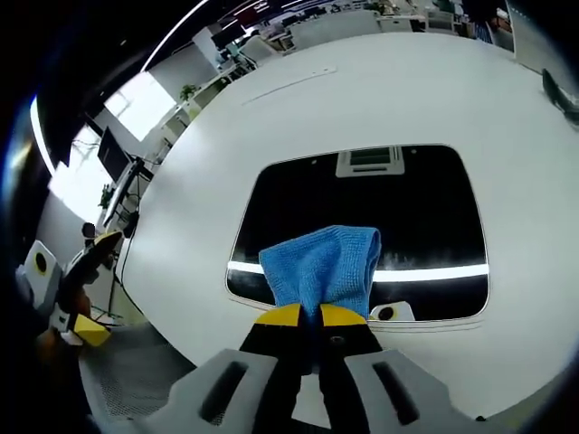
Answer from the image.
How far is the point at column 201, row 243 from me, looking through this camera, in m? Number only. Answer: 0.231
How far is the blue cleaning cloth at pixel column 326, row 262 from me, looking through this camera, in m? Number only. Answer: 0.112
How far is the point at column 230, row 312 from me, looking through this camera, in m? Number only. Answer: 0.166
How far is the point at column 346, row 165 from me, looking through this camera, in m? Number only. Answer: 0.187
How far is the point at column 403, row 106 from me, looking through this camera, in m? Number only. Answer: 0.202
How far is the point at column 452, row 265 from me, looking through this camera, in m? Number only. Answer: 0.104
